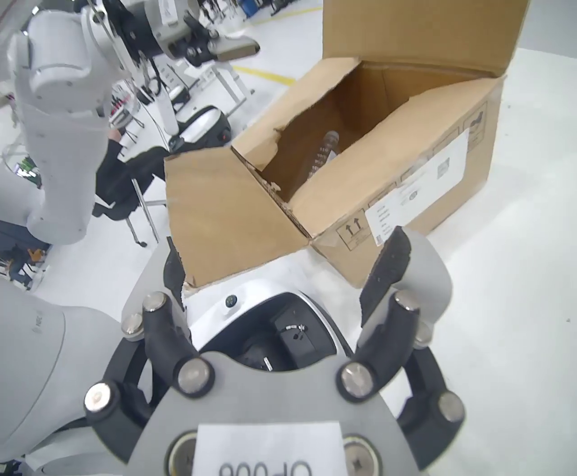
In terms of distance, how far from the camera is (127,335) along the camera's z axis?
7.5 centimetres

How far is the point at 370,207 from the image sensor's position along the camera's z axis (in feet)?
0.665

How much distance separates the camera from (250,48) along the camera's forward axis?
0.232 m

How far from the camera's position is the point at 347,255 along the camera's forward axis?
0.240 m

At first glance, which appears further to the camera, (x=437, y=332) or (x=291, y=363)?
(x=291, y=363)

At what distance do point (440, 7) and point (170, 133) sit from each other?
2298 millimetres

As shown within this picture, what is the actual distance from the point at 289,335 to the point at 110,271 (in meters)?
2.316

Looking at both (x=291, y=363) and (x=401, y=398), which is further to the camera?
(x=291, y=363)

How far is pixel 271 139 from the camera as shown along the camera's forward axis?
31.2cm

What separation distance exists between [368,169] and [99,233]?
3722mm

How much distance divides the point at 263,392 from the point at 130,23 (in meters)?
0.360

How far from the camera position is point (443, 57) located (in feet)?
0.685

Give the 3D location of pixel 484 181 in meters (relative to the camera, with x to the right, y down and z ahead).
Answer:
(0.268, -0.063, 0.268)

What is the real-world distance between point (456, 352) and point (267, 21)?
5772 millimetres

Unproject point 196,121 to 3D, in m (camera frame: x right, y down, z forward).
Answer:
(-0.838, -1.059, 2.083)

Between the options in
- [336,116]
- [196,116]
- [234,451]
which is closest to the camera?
[234,451]

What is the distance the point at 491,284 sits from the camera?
234 mm

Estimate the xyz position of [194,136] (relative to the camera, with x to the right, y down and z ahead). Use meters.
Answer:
(-0.820, -0.866, 1.991)

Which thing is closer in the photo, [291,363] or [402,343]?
[402,343]

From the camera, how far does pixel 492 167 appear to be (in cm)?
28.7

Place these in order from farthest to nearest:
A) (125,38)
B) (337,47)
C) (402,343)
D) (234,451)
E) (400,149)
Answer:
(337,47), (125,38), (400,149), (402,343), (234,451)

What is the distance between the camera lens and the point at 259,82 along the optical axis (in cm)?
259.5

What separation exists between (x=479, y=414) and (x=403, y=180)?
0.805 ft
